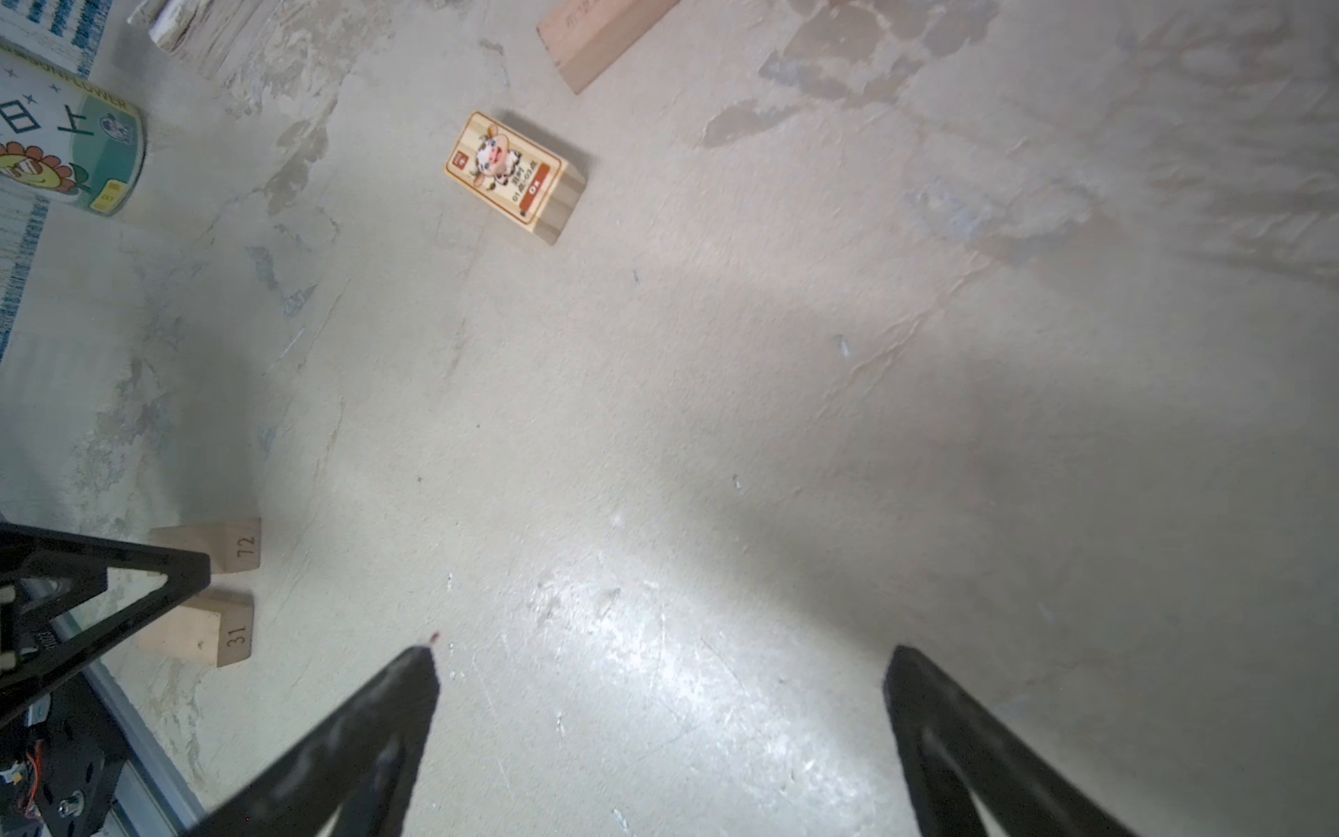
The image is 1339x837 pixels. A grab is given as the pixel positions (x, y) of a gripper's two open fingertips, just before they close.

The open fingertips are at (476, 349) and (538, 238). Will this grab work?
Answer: No

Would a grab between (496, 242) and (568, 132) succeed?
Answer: Yes

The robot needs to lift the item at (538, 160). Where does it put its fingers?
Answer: [[490, 239], [550, 125]]

